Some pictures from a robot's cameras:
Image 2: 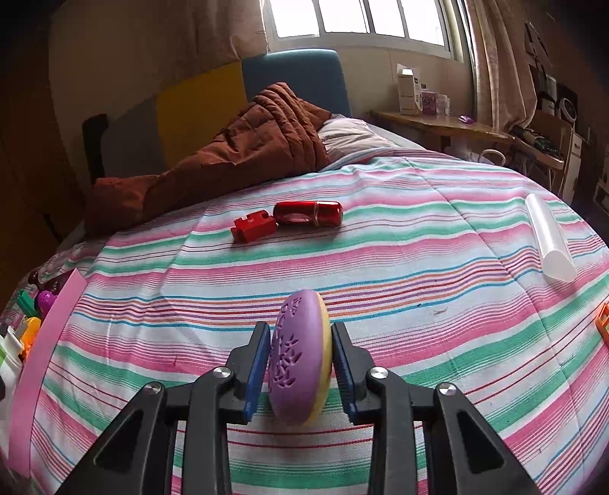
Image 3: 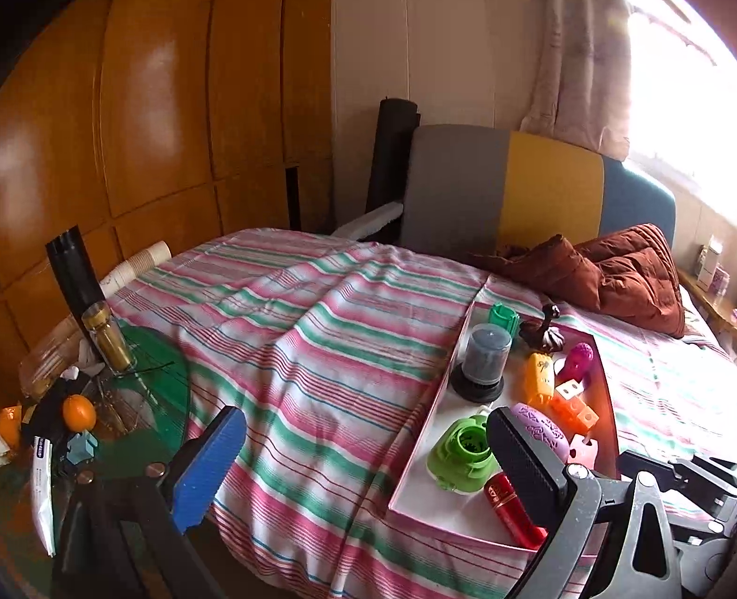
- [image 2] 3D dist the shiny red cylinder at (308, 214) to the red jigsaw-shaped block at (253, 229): 6 cm
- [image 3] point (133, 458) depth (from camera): 19 cm
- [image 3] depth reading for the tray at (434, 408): 23 cm
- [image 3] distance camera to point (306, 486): 19 cm
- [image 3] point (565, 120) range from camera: 76 cm
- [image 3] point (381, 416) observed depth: 26 cm
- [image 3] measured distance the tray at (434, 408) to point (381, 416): 5 cm
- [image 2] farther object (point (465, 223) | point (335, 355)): point (465, 223)
